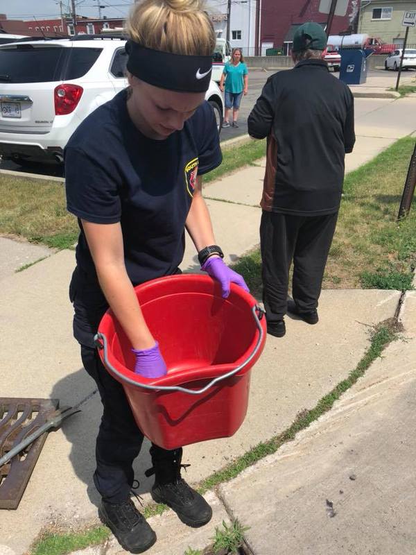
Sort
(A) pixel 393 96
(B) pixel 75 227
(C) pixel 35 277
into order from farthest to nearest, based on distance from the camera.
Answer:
(A) pixel 393 96
(B) pixel 75 227
(C) pixel 35 277

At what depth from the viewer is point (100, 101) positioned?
612cm

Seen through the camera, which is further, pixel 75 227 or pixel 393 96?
pixel 393 96

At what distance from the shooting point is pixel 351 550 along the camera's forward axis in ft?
6.00

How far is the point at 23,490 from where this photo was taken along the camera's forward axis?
2.07m

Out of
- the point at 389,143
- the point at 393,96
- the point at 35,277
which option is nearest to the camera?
the point at 35,277

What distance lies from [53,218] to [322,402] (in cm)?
362

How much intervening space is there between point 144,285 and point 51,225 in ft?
11.8

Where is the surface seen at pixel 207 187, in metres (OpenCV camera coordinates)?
(0.00, -1.23, 6.38)

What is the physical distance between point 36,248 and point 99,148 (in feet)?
11.3

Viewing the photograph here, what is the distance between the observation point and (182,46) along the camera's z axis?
1180 mm

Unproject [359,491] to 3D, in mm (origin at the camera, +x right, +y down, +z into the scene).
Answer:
(676, 955, 2070)

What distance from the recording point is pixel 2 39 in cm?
1012

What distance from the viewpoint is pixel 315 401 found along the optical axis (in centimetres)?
261

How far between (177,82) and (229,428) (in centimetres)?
107

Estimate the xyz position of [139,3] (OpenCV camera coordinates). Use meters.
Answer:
(-0.17, -0.70, 1.18)

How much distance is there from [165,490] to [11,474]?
729 mm

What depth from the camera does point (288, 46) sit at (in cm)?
5041

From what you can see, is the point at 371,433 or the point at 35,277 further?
the point at 35,277

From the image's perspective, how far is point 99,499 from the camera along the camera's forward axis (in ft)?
6.81

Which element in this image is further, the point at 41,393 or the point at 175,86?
the point at 41,393

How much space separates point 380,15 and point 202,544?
198 ft

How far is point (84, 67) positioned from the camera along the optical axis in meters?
6.09
